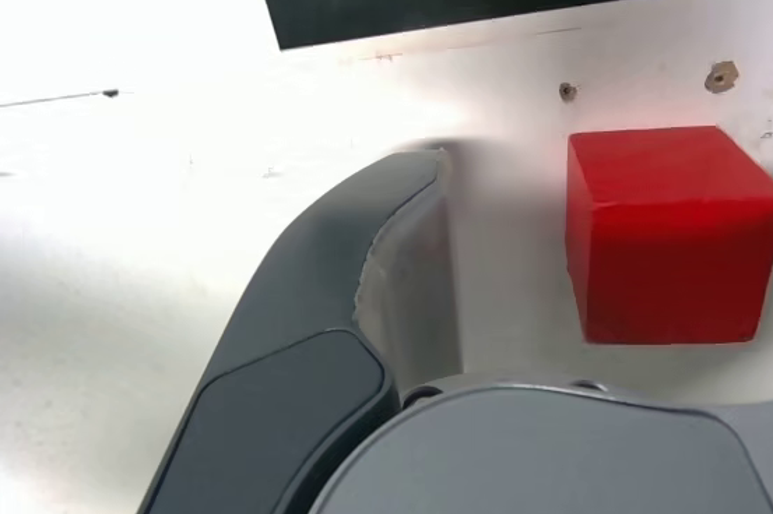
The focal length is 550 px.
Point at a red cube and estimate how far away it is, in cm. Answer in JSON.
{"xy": [675, 218], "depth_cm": 11.3}
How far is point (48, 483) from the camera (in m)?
0.254
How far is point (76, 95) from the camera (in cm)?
15.3
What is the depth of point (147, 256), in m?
0.180
